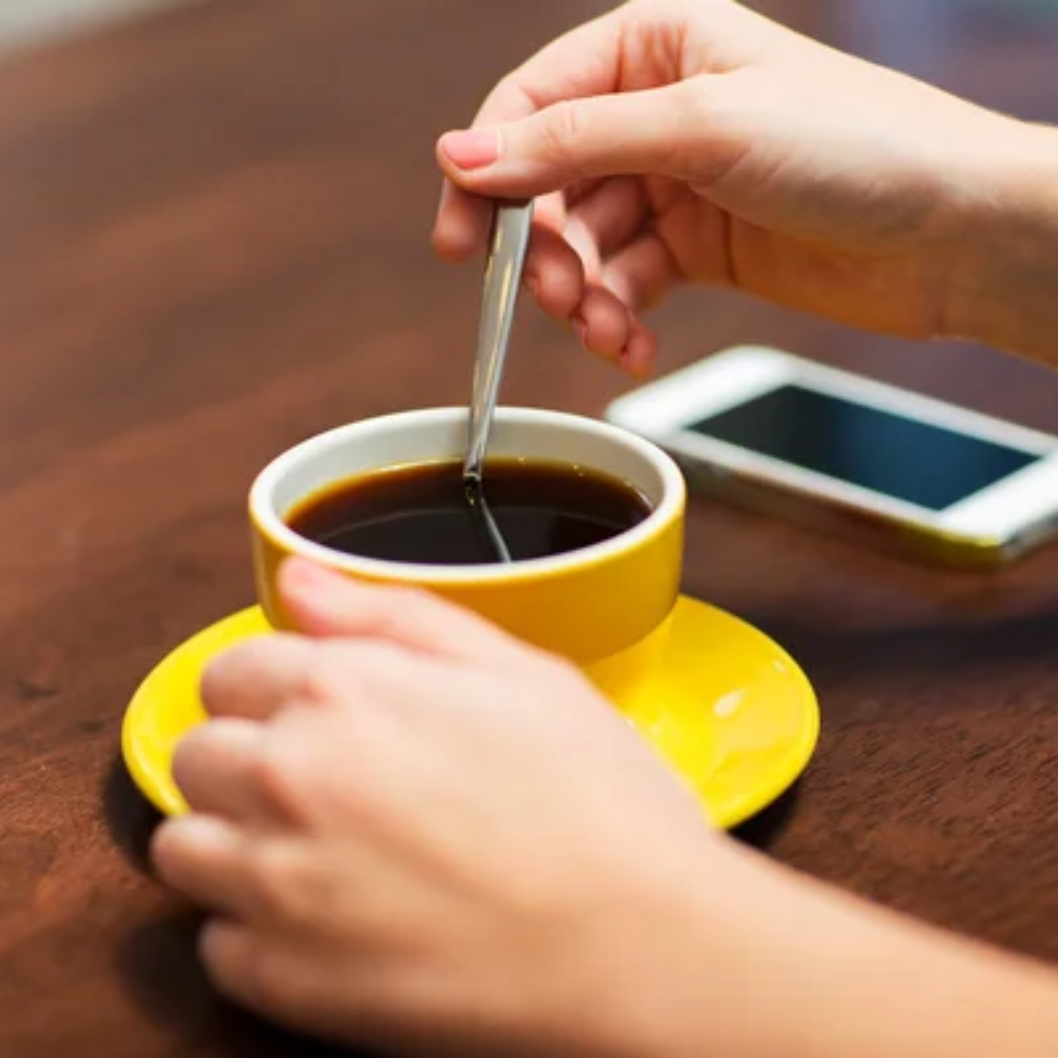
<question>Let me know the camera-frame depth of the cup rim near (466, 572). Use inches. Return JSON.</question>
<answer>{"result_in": 25.1}</answer>
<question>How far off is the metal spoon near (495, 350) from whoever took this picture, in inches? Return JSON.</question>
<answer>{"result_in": 28.8}</answer>
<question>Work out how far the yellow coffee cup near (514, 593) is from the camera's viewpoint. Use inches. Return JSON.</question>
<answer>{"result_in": 25.2}</answer>
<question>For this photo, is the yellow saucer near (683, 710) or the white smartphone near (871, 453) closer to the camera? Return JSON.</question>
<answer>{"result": "yellow saucer"}</answer>
